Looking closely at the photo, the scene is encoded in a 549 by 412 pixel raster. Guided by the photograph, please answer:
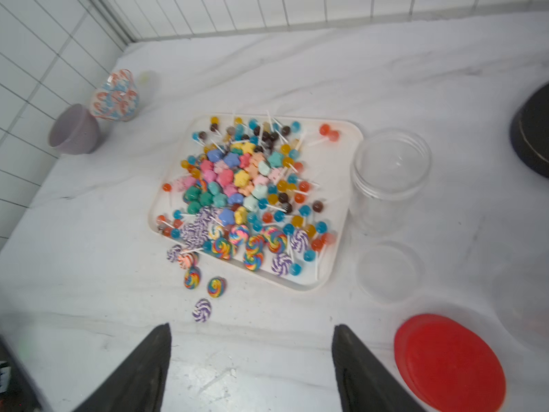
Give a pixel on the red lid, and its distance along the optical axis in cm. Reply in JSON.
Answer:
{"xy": [449, 364], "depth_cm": 20.2}

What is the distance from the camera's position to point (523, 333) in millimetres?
221

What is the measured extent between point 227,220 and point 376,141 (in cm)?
20.0

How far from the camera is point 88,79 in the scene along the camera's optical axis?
0.597 metres

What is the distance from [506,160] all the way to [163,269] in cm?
44.5

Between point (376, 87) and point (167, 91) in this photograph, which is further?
point (167, 91)

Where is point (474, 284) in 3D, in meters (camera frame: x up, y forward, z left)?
(-0.070, 0.240, -0.187)

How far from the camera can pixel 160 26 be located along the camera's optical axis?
0.582 meters

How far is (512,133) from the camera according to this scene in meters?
0.271

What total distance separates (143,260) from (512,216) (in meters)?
0.465

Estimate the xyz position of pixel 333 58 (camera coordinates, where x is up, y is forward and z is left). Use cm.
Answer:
(22.5, 38.9, -9.4)

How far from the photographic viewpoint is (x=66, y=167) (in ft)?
1.698

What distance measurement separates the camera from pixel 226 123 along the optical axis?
406 mm

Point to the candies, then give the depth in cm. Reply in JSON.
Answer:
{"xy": [245, 193], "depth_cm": 32.9}

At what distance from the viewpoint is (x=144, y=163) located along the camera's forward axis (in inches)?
17.23

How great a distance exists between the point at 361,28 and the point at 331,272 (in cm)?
37.0

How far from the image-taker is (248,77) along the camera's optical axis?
43.5 centimetres

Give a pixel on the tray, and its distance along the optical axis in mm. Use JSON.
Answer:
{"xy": [340, 142], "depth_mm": 330}

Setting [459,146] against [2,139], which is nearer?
[459,146]
